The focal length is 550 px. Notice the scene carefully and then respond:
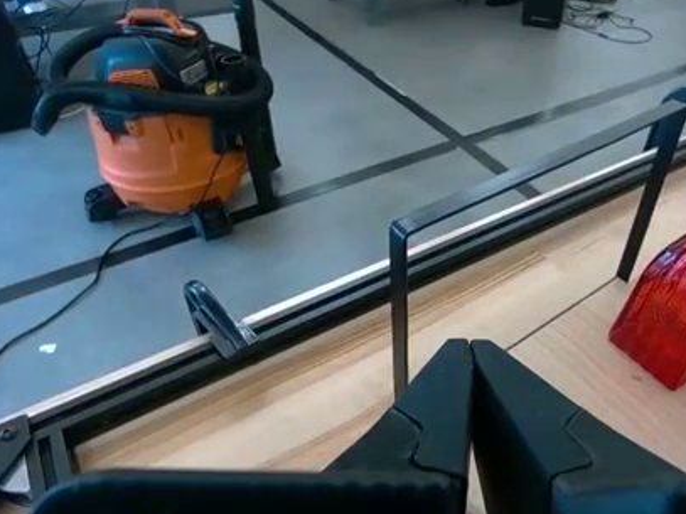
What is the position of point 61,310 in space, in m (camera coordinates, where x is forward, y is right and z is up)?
(1.699, -0.800, -0.157)

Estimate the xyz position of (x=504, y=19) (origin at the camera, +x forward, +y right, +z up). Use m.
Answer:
(3.440, 1.047, 1.540)

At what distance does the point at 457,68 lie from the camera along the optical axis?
113.96 inches

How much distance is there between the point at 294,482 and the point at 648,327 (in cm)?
32.4

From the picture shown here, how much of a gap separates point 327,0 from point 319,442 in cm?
390.9

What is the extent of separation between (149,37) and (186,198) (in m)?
0.48

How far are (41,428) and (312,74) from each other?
2749mm

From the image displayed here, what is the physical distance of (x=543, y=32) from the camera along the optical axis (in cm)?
325.4

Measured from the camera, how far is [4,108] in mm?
2494

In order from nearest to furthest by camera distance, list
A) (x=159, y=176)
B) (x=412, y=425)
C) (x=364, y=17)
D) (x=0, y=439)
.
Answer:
1. (x=412, y=425)
2. (x=0, y=439)
3. (x=159, y=176)
4. (x=364, y=17)

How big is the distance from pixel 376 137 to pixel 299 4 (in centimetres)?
188.0

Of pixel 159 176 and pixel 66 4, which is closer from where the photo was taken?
pixel 159 176

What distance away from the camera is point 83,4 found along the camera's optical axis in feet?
8.85

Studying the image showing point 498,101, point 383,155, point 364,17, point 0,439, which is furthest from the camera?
point 364,17

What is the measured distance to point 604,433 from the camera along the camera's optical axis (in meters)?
0.06

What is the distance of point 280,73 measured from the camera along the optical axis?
9.592 feet

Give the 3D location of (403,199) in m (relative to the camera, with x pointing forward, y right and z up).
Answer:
(2.012, 0.228, 0.211)

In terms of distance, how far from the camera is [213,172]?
181.5 cm

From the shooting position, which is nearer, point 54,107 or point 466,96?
point 54,107

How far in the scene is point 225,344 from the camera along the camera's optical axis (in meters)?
0.38

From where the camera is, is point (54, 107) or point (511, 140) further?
point (511, 140)

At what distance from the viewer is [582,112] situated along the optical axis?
8.144 feet

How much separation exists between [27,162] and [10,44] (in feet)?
1.54
